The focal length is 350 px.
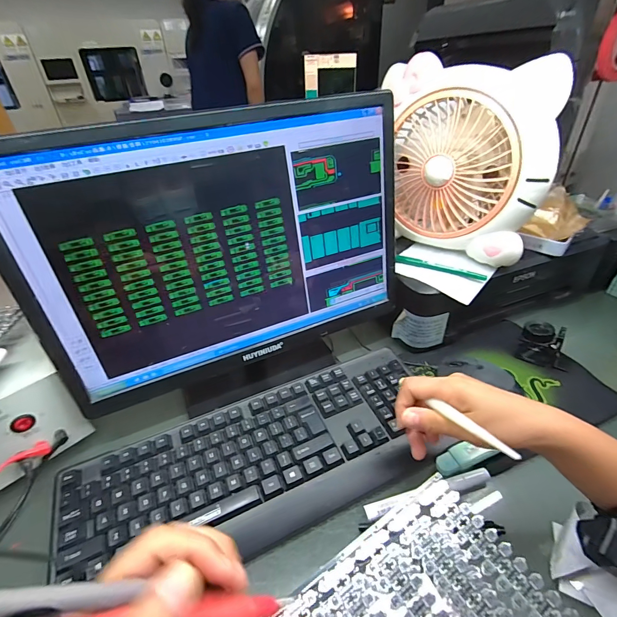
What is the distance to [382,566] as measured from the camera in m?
0.241

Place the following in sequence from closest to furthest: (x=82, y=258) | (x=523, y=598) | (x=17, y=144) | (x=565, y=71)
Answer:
(x=523, y=598), (x=17, y=144), (x=82, y=258), (x=565, y=71)

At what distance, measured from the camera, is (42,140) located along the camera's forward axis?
0.983ft

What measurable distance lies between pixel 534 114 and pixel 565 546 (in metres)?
0.456

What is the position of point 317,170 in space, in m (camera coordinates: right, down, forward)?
(0.010, -0.162, 0.406)

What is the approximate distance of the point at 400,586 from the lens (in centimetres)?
23.2

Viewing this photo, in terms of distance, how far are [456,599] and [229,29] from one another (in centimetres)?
196.4

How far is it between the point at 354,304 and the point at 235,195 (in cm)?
52.6

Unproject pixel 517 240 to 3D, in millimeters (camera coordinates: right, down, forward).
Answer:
(288, -94, 475)

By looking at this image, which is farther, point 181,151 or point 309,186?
point 309,186

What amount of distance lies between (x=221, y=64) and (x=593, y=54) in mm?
1507

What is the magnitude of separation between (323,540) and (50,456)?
0.332 metres

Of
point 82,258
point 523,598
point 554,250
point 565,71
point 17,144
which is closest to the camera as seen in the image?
point 523,598

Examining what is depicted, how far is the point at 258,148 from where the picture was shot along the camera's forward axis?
1.215ft

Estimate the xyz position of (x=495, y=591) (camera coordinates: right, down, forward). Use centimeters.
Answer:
(12.3, 18.6, 22.7)

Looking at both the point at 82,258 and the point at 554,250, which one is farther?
the point at 554,250

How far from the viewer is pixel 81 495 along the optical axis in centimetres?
35.6

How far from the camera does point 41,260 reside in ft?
1.077

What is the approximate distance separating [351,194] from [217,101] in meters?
1.548

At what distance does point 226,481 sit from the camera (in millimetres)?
364

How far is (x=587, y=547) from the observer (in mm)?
266

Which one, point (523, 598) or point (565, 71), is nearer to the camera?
point (523, 598)

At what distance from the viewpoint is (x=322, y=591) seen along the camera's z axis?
233mm
